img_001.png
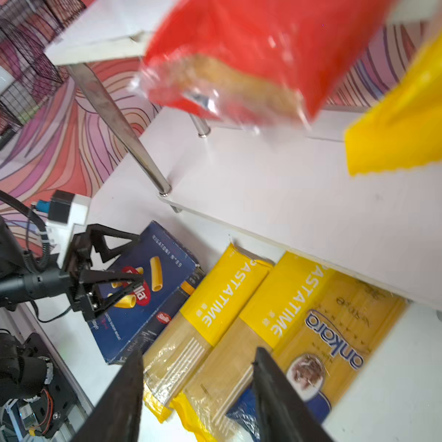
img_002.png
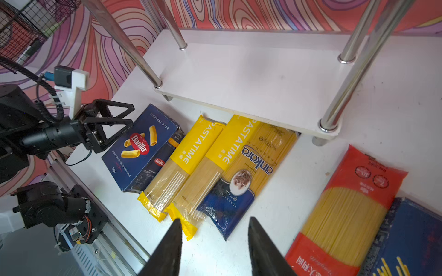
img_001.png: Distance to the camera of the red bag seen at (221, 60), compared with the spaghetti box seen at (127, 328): closer.
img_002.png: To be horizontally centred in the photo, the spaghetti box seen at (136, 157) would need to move right.
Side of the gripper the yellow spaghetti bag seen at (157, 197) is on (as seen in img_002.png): left
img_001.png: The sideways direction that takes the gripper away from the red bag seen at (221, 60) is left.
